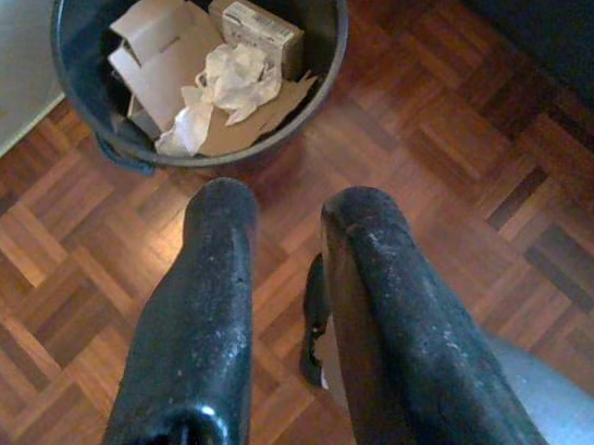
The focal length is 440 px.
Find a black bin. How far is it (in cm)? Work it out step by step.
Pixel: (336, 10)
Edge pixels: (52, 48), (346, 48)
Size in the image = 346 - 52 = 294 px
Real size ≈ 28.4 cm
Distance = focal length × real size / size in the image = 440 × 28.4 / 294 = 42.5 cm
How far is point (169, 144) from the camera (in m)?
0.542
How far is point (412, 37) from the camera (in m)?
0.700
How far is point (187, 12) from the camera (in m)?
0.560
